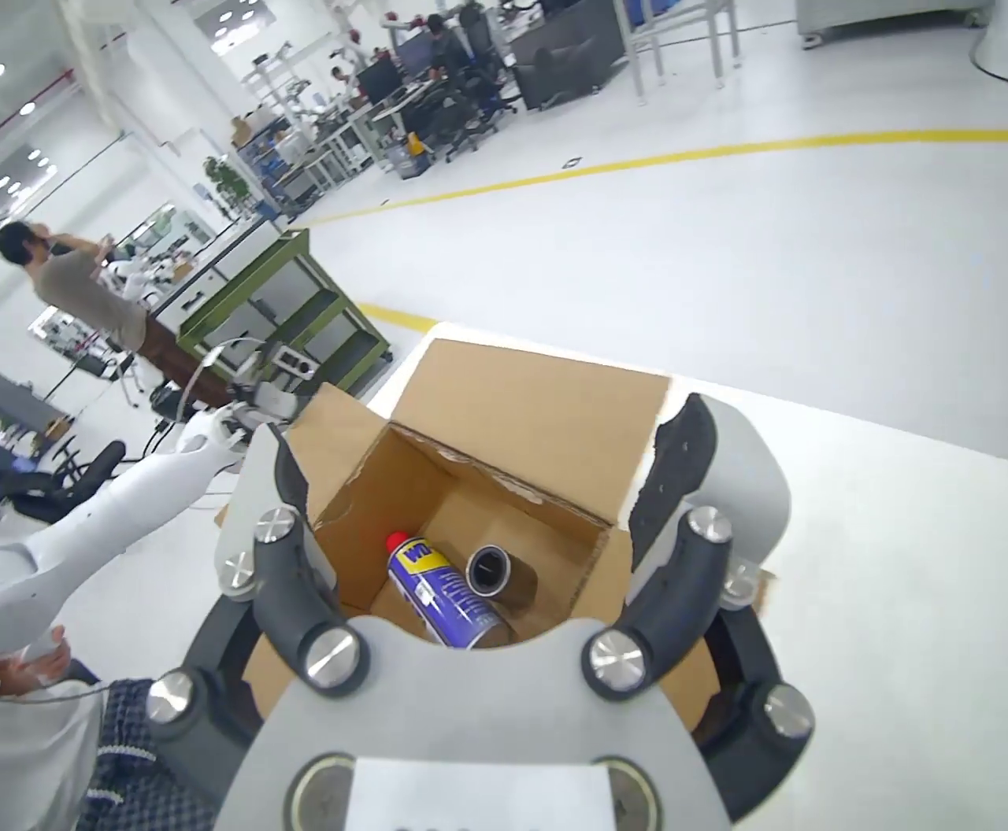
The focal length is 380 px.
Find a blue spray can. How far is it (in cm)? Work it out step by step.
Pixel: (440, 587)
Opposite edges: (421, 617), (462, 575)
Size in pixels = sqrt((462 - 421)**2 + (617 - 575)**2) = 59 px
Physical size ~ 5.9 cm
Distance from the camera = focal length * physical size / size in pixels = 380 * 5.9 / 59 = 38.0 cm
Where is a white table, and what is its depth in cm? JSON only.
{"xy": [867, 511], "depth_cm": 30.9}
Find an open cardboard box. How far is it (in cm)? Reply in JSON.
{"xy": [537, 408], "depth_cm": 34.5}
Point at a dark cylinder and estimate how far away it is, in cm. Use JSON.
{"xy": [501, 578], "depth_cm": 36.6}
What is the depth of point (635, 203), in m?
1.93
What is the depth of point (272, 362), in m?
0.55
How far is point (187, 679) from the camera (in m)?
0.06
